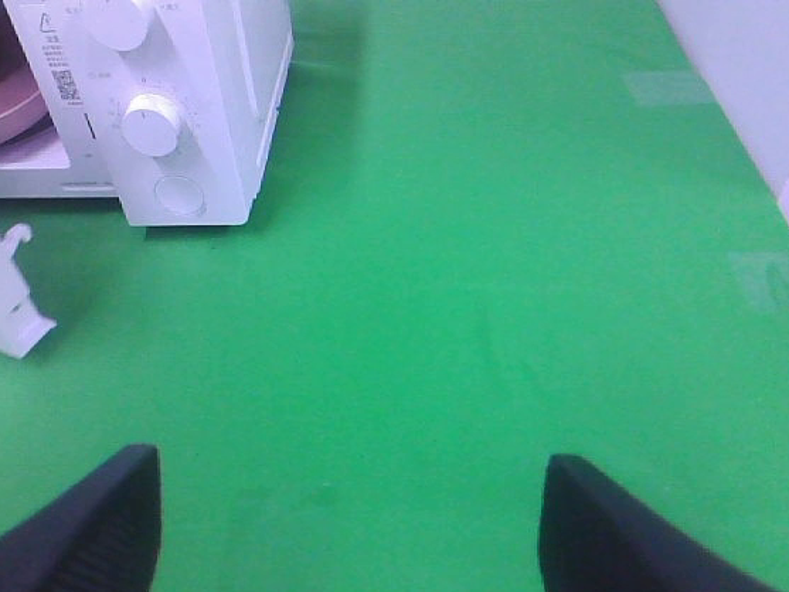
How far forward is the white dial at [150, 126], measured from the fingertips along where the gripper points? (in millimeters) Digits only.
364
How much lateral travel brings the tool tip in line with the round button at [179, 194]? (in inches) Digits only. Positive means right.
-4.7
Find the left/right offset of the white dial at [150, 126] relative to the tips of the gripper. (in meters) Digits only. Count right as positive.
-0.123
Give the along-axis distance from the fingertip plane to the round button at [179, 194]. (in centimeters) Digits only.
40.5
